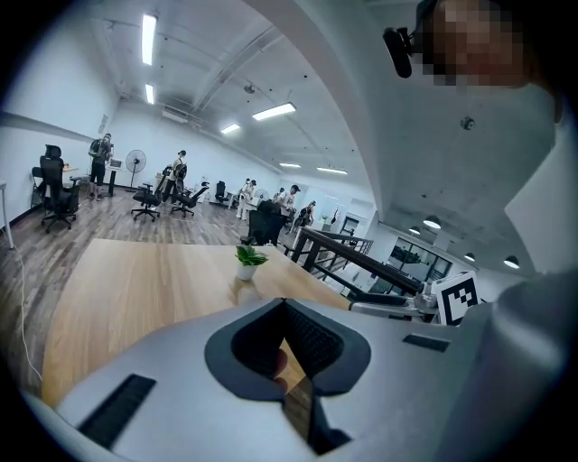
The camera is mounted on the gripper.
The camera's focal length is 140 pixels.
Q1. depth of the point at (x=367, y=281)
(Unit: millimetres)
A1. Roughly 6308 millimetres.

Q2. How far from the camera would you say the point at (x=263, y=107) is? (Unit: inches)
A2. It's about 121.5 inches away.

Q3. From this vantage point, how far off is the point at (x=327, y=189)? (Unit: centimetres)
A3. It's roughly 551.9 centimetres from the lens.

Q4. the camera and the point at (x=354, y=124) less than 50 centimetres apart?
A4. No.

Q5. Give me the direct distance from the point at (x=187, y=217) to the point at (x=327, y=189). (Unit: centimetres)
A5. They're about 514.4 centimetres apart.

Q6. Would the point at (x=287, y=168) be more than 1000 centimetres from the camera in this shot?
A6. No.

